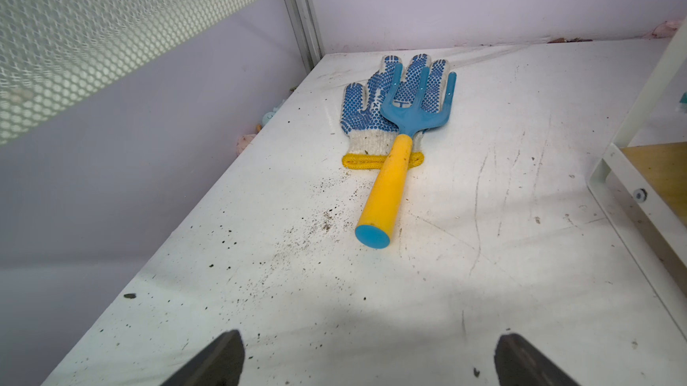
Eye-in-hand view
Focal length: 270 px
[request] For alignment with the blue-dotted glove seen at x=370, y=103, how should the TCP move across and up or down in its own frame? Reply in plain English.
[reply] The in-plane displacement from the gripper axis to the blue-dotted glove seen at x=370, y=103 amounts to 0.4 cm left and 4.0 cm up.
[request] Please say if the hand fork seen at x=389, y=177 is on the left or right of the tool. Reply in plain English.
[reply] With respect to the fingers, the hand fork seen at x=389, y=177 is located on the right.
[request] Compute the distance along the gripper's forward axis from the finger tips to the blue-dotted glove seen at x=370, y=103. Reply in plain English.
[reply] The approach-axis offset between the TCP and the blue-dotted glove seen at x=370, y=103 is 25.6 cm.
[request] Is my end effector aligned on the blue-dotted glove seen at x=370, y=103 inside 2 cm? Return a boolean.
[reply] false
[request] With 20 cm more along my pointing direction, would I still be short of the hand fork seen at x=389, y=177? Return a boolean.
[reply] false
